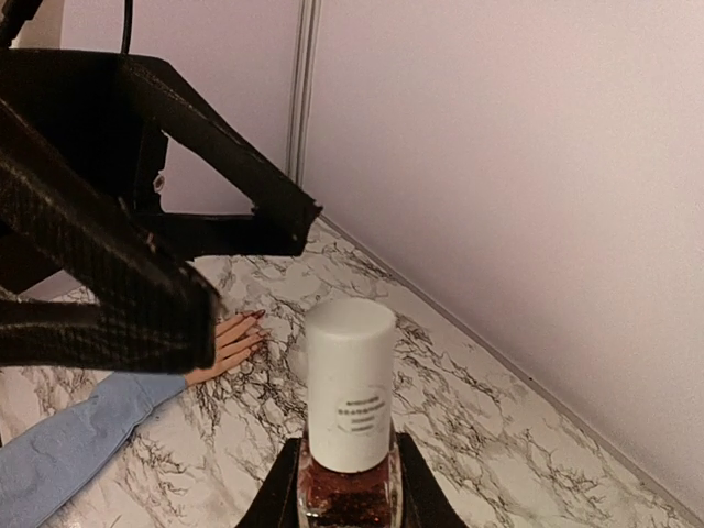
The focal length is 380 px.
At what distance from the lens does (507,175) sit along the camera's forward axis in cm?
49.7

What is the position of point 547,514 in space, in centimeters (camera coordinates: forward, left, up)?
(36.9, -26.8, -33.1)

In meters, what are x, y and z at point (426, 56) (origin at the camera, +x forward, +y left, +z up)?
(0.523, -0.131, 0.318)

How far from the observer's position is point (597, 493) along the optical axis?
0.387m

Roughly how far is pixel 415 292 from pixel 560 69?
17.34 inches

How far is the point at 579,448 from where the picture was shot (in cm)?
44.7

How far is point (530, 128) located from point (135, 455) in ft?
2.159

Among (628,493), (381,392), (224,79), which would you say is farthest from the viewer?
(224,79)

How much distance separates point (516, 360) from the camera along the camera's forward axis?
1.893 ft

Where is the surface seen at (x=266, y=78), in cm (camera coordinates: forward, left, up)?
(68.9, 15.1, 36.4)

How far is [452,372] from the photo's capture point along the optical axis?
0.546m

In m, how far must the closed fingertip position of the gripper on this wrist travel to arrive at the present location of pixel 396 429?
0.414

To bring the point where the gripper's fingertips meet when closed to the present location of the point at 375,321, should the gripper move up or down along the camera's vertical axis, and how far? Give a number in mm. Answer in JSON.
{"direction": "up", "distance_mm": 41}

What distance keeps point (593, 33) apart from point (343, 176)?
0.533 metres

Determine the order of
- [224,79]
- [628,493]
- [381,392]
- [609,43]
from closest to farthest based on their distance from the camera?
[381,392]
[609,43]
[628,493]
[224,79]

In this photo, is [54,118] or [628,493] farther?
[628,493]

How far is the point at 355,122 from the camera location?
2.240ft

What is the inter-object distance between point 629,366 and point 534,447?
0.596 ft

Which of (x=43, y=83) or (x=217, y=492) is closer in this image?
(x=43, y=83)

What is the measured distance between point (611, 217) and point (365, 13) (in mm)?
513

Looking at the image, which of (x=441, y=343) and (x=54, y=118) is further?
(x=441, y=343)

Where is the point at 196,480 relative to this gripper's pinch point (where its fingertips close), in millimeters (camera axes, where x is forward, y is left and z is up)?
(277, 171, -204)

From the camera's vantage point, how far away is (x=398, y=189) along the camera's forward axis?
0.661m

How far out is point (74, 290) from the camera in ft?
1.839

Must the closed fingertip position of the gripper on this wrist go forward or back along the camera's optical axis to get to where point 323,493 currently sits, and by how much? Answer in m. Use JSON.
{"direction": "back", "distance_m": 0.027}

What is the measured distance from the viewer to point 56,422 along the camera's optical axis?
0.341 m

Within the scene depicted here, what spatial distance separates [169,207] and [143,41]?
323 millimetres
